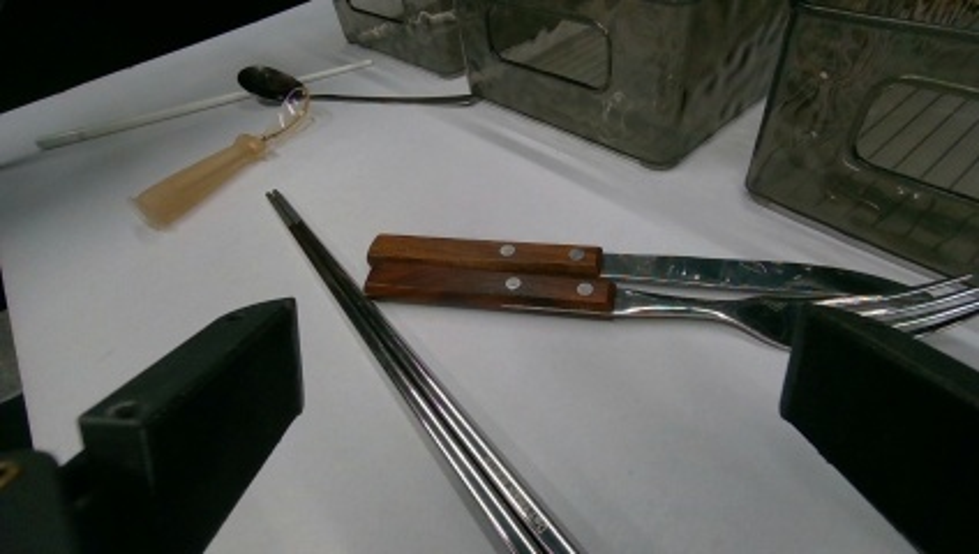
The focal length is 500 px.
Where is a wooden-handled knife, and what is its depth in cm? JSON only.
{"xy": [486, 252], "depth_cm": 20.0}
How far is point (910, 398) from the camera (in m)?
0.07
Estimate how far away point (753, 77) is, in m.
0.24
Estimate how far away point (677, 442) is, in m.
0.15
